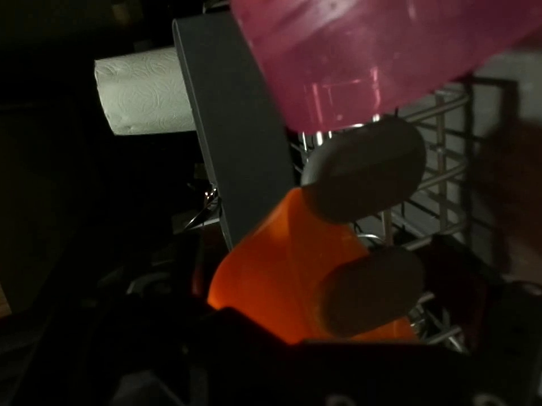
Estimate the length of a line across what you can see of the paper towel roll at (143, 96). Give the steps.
Real size ≈ 12.9 cm
Endpoints: (136, 54), (150, 133)
Size in the image = √((150 − 136)² + (133 − 54)²) = 80 px
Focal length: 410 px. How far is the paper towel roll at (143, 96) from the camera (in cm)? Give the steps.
Distance = focal length × real size / size in the image = 410 × 12.9 / 80 = 66.1 cm
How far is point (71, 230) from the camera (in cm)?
109.1
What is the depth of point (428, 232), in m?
0.299
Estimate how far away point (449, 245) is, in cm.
14.4
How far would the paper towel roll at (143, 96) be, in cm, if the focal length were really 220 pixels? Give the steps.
Distance = focal length × real size / size in the image = 220 × 12.9 / 80 = 35.5 cm
